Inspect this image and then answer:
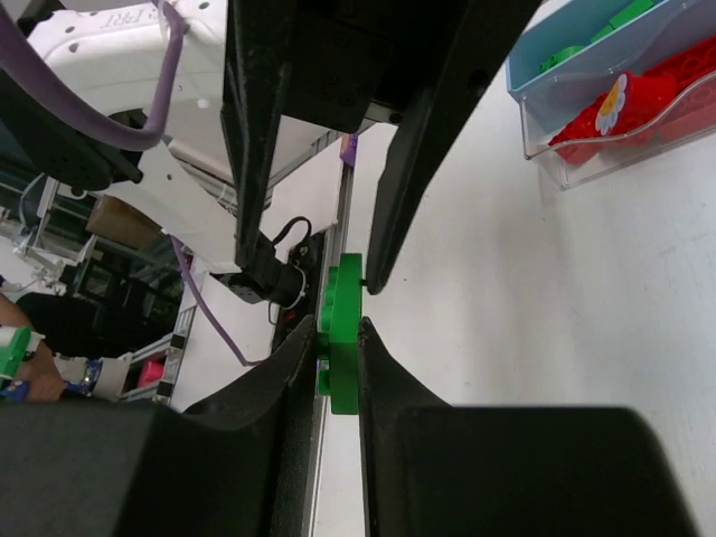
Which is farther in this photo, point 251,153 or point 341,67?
point 341,67

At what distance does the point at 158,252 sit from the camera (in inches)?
119.99

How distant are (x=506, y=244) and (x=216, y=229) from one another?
324 millimetres

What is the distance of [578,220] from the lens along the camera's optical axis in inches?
15.39

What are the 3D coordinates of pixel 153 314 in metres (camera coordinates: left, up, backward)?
(1.023, -0.199, -2.182)

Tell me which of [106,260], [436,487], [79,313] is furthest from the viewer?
[106,260]

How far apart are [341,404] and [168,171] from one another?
0.378 metres

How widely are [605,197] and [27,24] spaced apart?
0.468m

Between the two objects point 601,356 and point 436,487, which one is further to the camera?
point 601,356

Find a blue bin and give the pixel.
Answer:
(582,50)

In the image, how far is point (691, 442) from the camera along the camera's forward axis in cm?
27.6

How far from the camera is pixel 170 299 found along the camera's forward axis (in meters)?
2.350

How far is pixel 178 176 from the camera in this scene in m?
0.452

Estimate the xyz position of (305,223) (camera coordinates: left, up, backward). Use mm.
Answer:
(91, 90, -765)

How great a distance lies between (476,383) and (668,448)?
0.155 m

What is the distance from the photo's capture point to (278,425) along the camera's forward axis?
0.217 ft

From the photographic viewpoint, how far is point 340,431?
0.514m

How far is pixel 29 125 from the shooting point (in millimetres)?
317

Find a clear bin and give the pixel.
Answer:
(627, 122)
